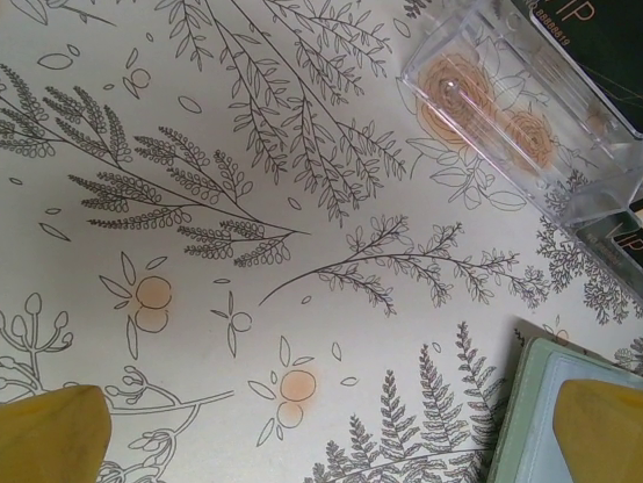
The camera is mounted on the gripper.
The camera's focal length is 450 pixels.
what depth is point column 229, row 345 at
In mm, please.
Depth: 149 mm.

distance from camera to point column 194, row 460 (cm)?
14.4 cm.

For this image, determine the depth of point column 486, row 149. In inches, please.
I'd say 7.5 in.

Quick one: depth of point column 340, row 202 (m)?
It's 0.166 m away.

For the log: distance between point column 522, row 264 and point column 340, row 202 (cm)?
Around 9.0 cm.

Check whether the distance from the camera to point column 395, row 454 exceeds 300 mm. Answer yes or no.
no

